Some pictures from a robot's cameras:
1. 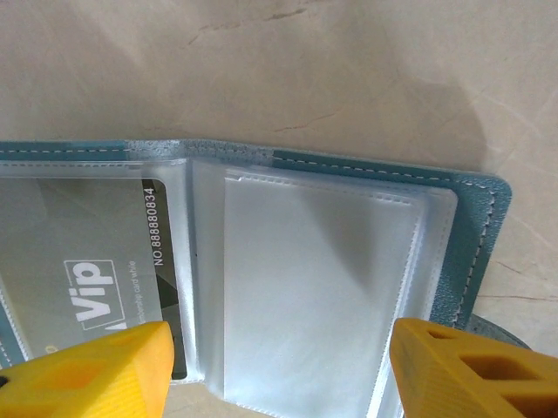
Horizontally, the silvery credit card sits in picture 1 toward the left.
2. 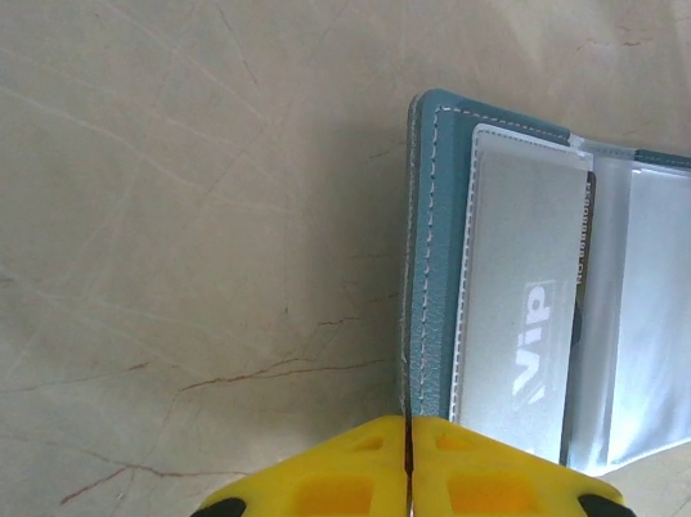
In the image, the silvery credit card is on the right.
